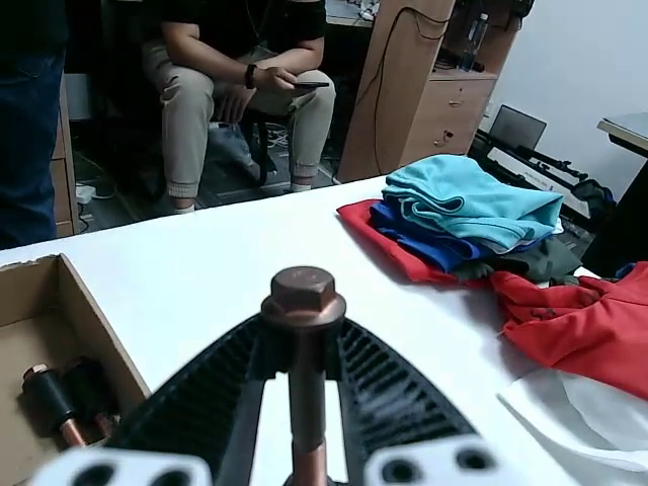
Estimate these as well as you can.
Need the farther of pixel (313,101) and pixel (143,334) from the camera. pixel (313,101)
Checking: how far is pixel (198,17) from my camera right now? 1.25 meters
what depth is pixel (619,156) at 2.30 meters
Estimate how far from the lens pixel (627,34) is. 2.17 meters
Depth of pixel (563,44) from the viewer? 2.41 meters
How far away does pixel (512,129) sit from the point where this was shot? 2.73 meters
